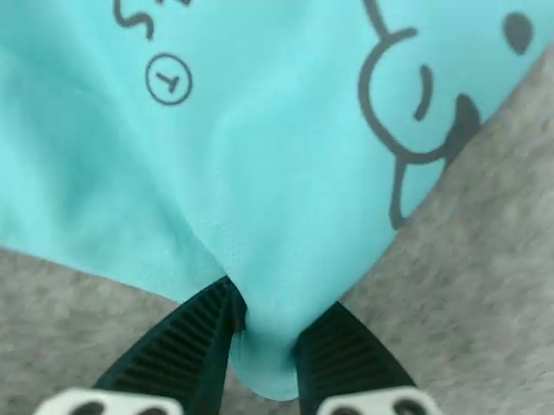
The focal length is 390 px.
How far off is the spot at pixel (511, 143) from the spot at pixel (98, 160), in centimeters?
14.5 cm
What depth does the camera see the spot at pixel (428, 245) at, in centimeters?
16.3 cm
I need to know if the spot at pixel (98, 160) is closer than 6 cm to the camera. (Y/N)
N
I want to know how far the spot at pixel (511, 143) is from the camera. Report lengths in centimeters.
14.7 cm
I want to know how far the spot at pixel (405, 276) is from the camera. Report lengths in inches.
6.6 in
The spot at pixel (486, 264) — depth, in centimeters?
17.0 cm
